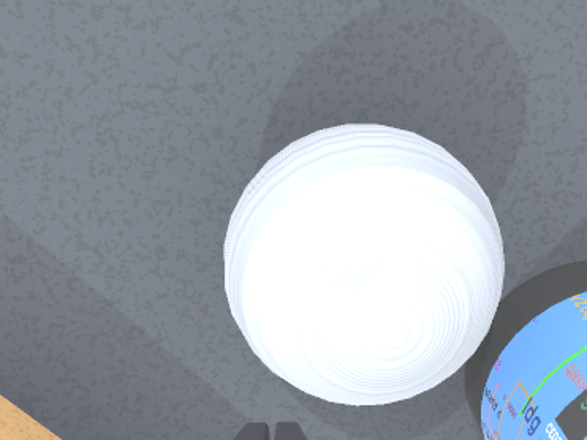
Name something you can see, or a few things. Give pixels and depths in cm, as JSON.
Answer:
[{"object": "ball", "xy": [363, 265], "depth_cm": 13.5}]

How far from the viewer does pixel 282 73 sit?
0.577 ft

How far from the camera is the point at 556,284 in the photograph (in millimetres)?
195

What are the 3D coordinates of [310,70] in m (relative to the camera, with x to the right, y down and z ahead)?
(0.004, -0.034, 0.176)

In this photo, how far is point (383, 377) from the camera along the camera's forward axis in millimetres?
142

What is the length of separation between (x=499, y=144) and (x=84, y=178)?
0.098 meters

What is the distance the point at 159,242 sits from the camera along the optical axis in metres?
0.189

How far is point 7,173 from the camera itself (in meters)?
0.179

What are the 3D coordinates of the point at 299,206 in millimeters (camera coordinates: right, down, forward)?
(1, -2, 140)

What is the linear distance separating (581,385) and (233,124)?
3.74 inches

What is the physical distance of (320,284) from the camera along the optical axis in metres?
0.136

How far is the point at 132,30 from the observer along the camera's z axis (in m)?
0.169

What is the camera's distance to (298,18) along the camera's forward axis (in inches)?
6.75
